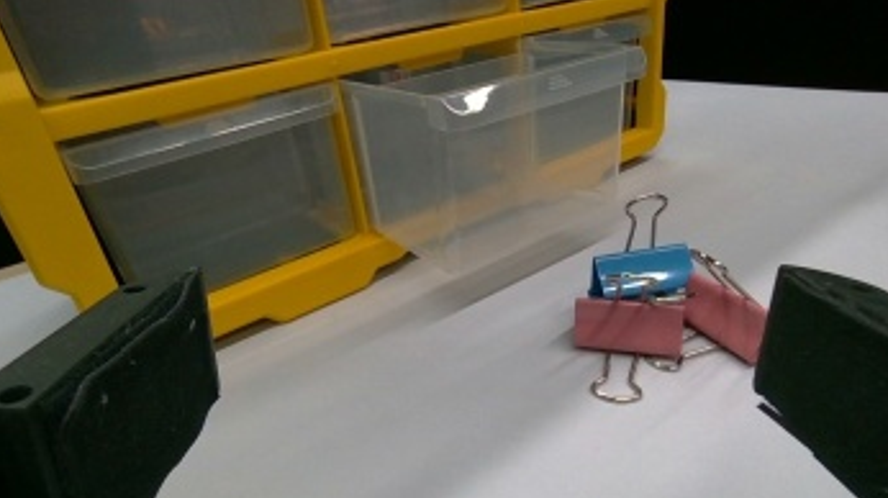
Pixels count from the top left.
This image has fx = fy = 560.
**Question:** In the picture, would the yellow-framed organiser at (29, 124) be moved right or left to get to the pink clip at (725, 314)?
**Answer:** Right.

**Question:** In which horizontal direction must the blue clip at (655, 265) be translated to be centred in the frame?
**Answer:** Left.

**Question:** Looking from the pink clip at (725, 314) in the image, is the yellow-framed organiser at (29, 124) up or down?
**Answer:** Up.

**Question:** Moving the yellow-framed organiser at (29, 124) toward the blue clip at (655, 265): up or down, as seen in the picture?
**Answer:** Down.

